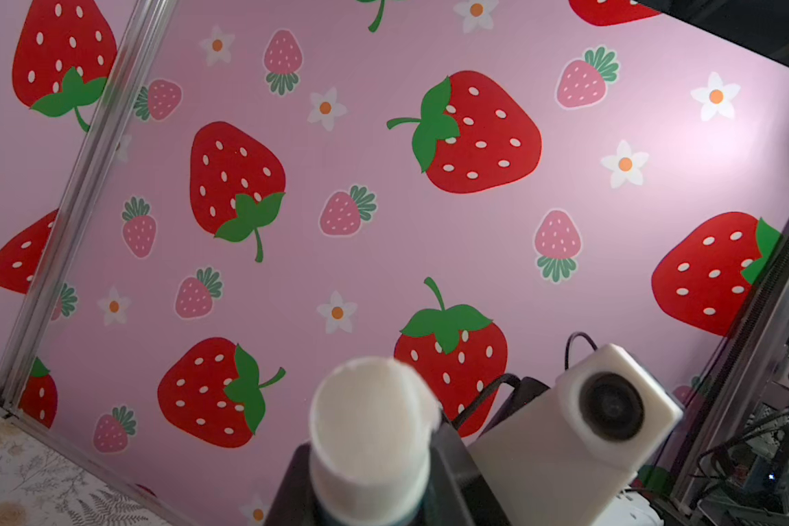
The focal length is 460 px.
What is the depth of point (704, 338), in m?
0.64
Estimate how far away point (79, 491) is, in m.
0.66
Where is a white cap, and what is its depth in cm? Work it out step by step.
Location: (375, 412)
Opposite edges: (311, 443), (429, 443)
Apparent size = 429 - 311 = 118 px
Actual size ≈ 1.6 cm
Depth = focal length × actual size / apparent size = 460 × 1.6 / 118 = 6.2 cm
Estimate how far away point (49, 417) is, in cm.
78.7
